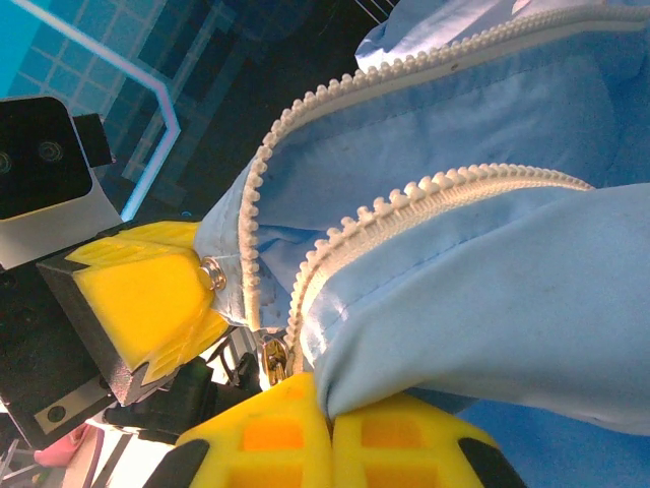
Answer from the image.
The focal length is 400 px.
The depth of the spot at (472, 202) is 93 mm.
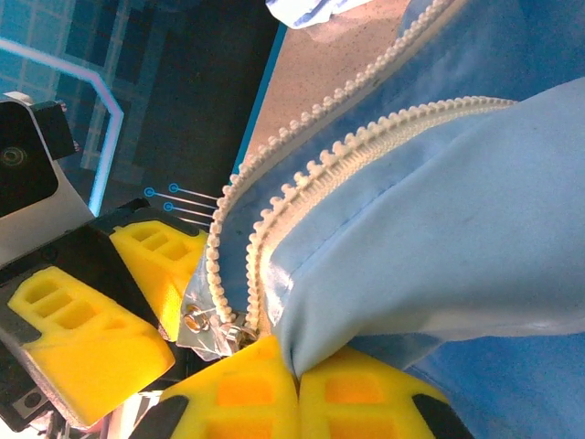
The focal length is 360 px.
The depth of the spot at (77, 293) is 122 mm.
